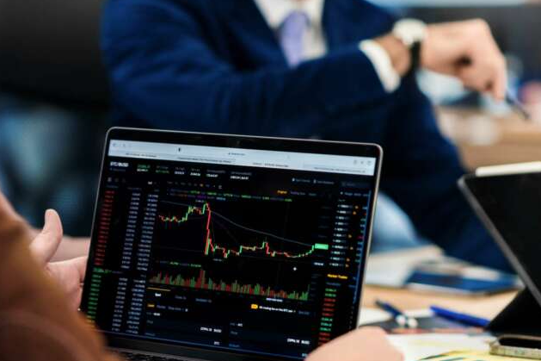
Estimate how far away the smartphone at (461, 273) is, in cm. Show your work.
Edges: (408, 274), (519, 285)
Real size parallel to the image plane ~ 16.9 cm
Size in the image = sqrt((519 - 408)**2 + (285 - 274)**2) = 112 px
Focal length ~ 1010 px
Distance from the camera = focal length * real size / size in the image = 1010 * 16.9 / 112 = 152.4 cm
